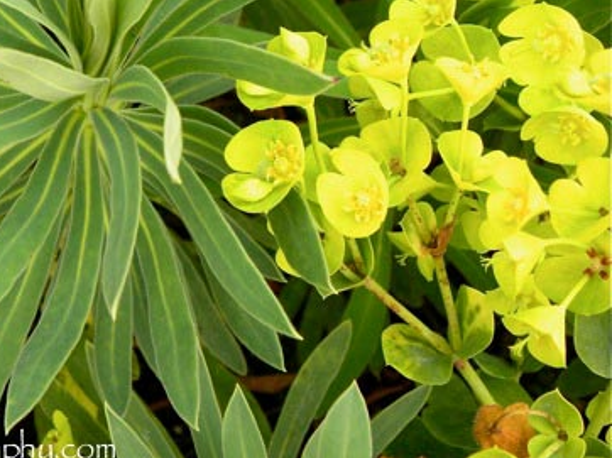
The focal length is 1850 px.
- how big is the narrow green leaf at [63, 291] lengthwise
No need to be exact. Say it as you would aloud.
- Eight centimetres
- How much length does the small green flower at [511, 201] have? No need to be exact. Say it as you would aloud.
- Two centimetres
